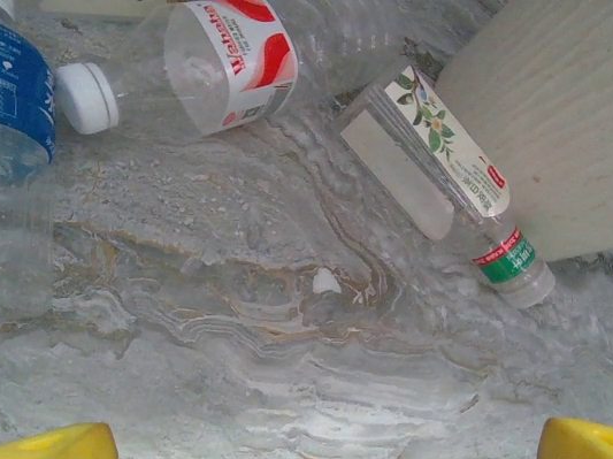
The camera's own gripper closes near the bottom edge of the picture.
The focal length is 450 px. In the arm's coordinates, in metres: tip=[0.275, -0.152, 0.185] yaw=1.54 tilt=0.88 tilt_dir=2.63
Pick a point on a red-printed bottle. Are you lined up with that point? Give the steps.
Red-printed bottle: pixel (398, 115)
Going straight down, the gripper lands at: (167, 428)
Error right in the image ≈ 0.114 m
Error up in the image ≈ 0.192 m
Image right, in the arm's axes = (cos(yaw), sin(yaw)) = (cos(1.54), sin(1.54)) = (0.031, 1.000)
Image up, in the arm's axes = (-sin(yaw), cos(yaw)) = (-1.000, 0.031)
Move = error right * image right + error up * image up = 0.114 * (0.031, 1.000) + 0.192 * (-1.000, 0.031) = (-0.188, 0.120) m
New position = tip + move = (0.275, -0.152) + (-0.188, 0.120) = (0.087, -0.032) m
Length of the move = sqrt((-0.188)^2 + 0.120^2) = 0.223 m
Lined up (within 0.02 m)? 0.223 >= 0.02, so no
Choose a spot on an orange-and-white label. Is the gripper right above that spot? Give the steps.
Orange-and-white label: pixel (250, 39)
Going straight down, the gripper lands at: (167, 428)
Error right in the image ≈ 0.011 m
Error up in the image ≈ 0.200 m
Image right, in the arm's axes = (cos(yaw), sin(yaw)) = (cos(1.54), sin(1.54)) = (0.031, 1.000)
Image up, in the arm's axes = (-sin(yaw), cos(yaw)) = (-1.000, 0.031)
Move = error right * image right + error up * image up = 0.011 * (0.031, 1.000) + 0.200 * (-1.000, 0.031) = (-0.200, 0.017) m
New position = tip + move = (0.275, -0.152) + (-0.200, 0.017) = (0.075, -0.135) m
Length of the move = sqrt((-0.200)^2 + 0.017^2) = 0.201 m
Lined up (within 0.02 m)? 0.201 >= 0.02, so no
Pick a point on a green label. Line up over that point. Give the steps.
Green label: pixel (513, 258)
Going straight down, the gripper lands at: (167, 428)
Error right in the image ≈ 0.225 m
Error up in the image ≈ 0.117 m
Image right, in the arm's axes = (cos(yaw), sin(yaw)) = (cos(1.54), sin(1.54)) = (0.031, 1.000)
Image up, in the arm's axes = (-sin(yaw), cos(yaw)) = (-1.000, 0.031)
Move = error right * image right + error up * image up = 0.225 * (0.031, 1.000) + 0.117 * (-1.000, 0.031) = (-0.110, 0.229) m
New position = tip + move = (0.275, -0.152) + (-0.110, 0.229) = (0.165, 0.077) m
Length of the move = sqrt((-0.110)^2 + 0.229^2) = 0.254 m
Lined up before the move (within 0.02 m)? 0.254 >= 0.02, so no
